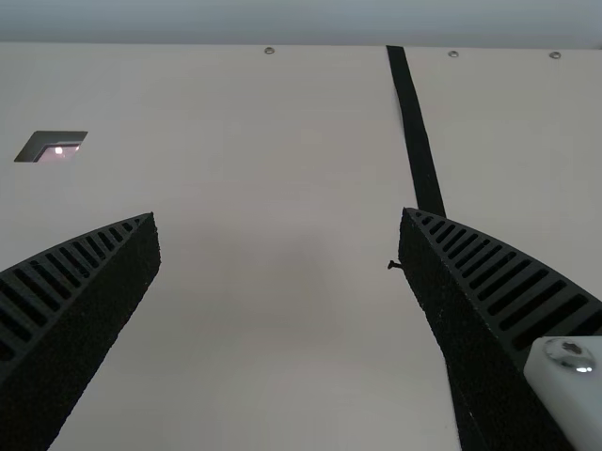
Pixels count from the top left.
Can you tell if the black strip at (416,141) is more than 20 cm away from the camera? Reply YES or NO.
YES
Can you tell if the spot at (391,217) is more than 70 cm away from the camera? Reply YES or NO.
NO
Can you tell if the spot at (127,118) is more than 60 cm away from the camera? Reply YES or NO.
NO
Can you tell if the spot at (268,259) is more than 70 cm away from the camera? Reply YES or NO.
NO
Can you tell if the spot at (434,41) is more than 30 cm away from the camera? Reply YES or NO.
YES
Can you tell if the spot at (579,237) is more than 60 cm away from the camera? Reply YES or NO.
NO
